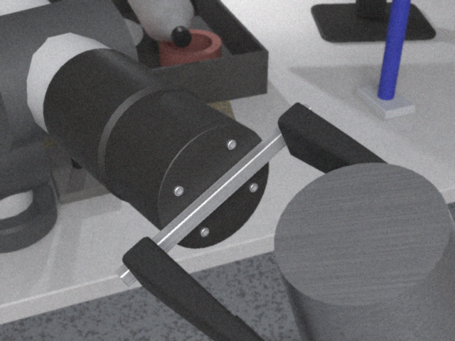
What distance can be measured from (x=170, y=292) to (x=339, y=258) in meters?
0.09

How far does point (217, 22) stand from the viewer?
1.21 metres

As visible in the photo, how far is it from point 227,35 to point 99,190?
0.46 metres

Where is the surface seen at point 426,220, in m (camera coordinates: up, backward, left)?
(-0.015, -0.200, -0.061)

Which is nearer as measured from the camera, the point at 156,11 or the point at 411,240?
the point at 411,240

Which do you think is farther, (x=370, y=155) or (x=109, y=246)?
(x=109, y=246)

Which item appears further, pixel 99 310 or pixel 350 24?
pixel 99 310

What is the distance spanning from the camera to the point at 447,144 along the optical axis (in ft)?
3.08

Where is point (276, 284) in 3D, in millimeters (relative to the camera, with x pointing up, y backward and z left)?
(-292, -1661, -126)

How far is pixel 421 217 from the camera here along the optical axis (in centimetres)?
20.1

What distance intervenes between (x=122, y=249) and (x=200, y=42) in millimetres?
495

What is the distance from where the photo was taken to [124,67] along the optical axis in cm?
36.3

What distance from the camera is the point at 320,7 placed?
1.32 metres

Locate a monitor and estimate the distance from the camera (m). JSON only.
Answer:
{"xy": [366, 22], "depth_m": 1.265}

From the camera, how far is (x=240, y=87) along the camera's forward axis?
3.389 feet

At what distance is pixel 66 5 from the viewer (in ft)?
1.45

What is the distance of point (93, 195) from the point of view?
83.3 centimetres

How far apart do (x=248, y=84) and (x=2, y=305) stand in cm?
52.1
